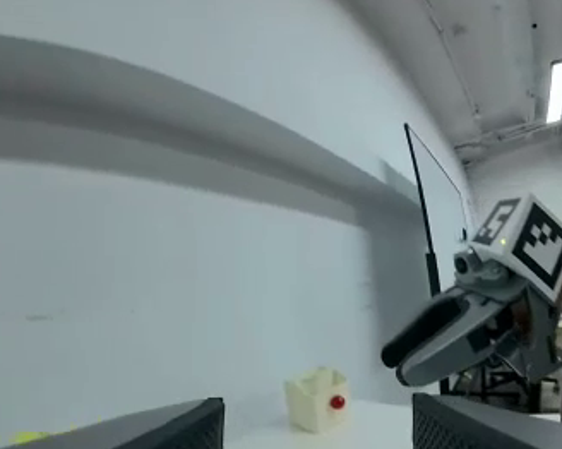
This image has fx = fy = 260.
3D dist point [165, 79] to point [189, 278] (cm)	42.2
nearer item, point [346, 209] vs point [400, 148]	point [346, 209]
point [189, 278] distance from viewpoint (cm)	57.5
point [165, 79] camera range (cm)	48.7
